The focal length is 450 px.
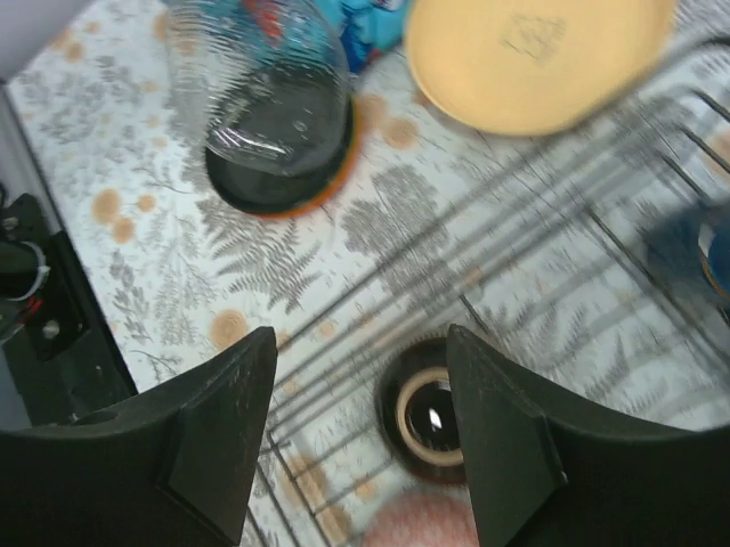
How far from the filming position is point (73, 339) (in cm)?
46.8

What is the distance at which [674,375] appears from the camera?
1.003ft

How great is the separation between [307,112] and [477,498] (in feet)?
1.159

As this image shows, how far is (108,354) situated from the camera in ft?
1.487

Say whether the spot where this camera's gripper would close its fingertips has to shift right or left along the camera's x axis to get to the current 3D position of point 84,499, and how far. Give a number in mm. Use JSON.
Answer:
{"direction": "left", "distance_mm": 33}

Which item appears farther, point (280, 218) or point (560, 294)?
point (280, 218)

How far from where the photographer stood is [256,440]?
12.2 centimetres

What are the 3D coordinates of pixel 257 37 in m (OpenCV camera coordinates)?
(-0.102, -0.228, 0.419)

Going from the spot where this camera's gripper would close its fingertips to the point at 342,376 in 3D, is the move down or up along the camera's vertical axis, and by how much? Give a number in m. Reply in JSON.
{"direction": "down", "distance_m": 0.063}

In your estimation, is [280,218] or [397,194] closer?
[397,194]

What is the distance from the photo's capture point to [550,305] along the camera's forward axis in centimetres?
33.7

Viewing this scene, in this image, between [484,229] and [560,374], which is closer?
[560,374]

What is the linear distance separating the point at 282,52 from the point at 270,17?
31 millimetres

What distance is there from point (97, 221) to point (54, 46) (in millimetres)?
264

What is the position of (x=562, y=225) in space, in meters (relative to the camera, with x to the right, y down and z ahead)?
(0.152, -0.041, 0.344)

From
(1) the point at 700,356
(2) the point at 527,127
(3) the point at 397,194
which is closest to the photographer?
(1) the point at 700,356

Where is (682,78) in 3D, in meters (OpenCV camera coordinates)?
(0.241, -0.152, 0.336)

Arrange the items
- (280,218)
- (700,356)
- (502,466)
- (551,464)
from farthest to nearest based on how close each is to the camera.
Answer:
1. (280,218)
2. (700,356)
3. (502,466)
4. (551,464)

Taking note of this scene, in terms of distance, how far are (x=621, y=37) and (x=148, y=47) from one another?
0.485 meters

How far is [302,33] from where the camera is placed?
0.397m

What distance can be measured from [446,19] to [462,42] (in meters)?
0.028

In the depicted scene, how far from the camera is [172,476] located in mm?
71

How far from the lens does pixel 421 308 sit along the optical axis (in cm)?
36.6

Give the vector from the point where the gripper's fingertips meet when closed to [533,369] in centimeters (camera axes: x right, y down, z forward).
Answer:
(12.7, 4.9, 18.4)

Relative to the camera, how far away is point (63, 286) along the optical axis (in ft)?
1.584

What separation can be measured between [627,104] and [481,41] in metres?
0.130

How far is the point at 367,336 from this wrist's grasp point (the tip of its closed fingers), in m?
0.228
